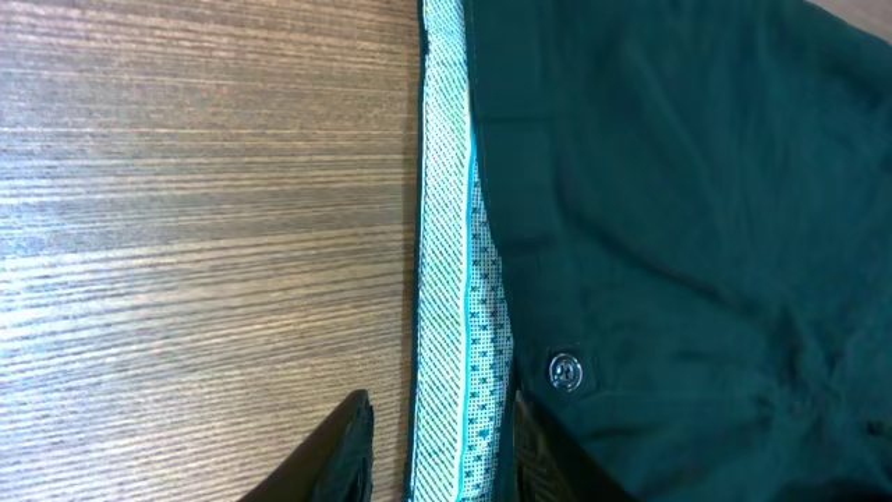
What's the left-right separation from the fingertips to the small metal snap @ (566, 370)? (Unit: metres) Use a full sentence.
Compared with the fingertips, the small metal snap @ (566, 370) sits off to the side by 0.049 metres right.
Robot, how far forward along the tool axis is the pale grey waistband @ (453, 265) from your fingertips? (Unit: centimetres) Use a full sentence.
Along where the gripper points, the separation between its tips and the pale grey waistband @ (453, 265) is 7.9 centimetres.
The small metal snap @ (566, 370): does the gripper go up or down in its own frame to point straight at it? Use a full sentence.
For pointing at the small metal snap @ (566, 370), the required vertical shift in gripper coordinates is down.
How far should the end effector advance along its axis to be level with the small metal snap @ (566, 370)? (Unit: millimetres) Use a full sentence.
Measured along the approach axis, the fingertips are short of the small metal snap @ (566, 370) by 74 millimetres.
